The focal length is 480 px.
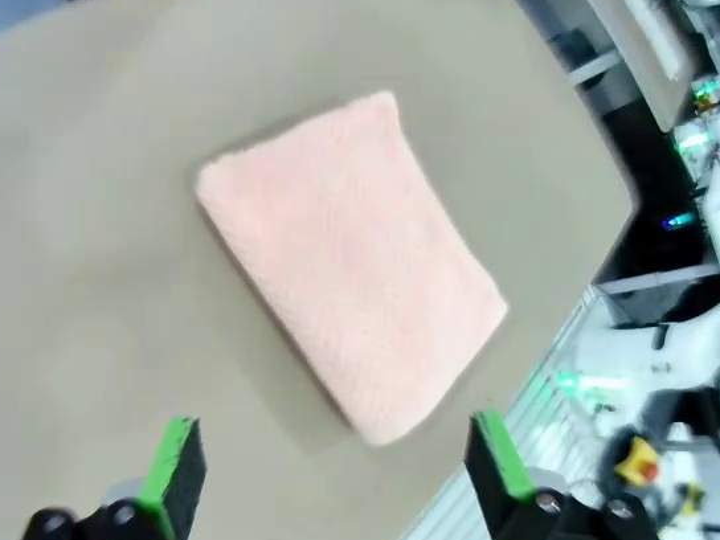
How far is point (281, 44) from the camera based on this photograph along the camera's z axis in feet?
1.481

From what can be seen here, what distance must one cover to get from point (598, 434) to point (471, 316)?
57.6 cm

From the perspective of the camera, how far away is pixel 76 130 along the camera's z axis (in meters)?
0.328

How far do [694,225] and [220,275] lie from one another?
2.478 m

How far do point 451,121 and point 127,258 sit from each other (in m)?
0.402

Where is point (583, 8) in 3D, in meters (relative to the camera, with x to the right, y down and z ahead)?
(1.136, -1.328, 2.003)

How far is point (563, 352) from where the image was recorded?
0.805m

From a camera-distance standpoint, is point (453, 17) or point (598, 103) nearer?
point (453, 17)

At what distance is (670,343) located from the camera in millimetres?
661

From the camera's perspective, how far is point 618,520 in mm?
88

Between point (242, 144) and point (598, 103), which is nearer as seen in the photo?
point (242, 144)

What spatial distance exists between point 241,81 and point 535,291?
0.417 m

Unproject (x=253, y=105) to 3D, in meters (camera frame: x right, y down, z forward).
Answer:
(-0.097, -0.153, 0.419)

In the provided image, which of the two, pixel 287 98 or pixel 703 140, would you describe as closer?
pixel 287 98

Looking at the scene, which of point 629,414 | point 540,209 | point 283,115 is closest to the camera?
point 283,115

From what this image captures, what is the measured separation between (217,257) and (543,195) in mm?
457

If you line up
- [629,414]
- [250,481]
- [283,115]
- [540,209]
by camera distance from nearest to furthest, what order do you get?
1. [250,481]
2. [283,115]
3. [540,209]
4. [629,414]

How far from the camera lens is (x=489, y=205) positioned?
1.831 feet

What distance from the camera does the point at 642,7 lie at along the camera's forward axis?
5.125ft

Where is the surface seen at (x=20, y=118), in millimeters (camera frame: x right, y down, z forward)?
(-269, -126, 303)

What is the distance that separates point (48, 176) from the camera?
31.0cm

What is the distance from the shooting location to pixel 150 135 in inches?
14.24

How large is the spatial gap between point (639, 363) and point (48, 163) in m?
0.843
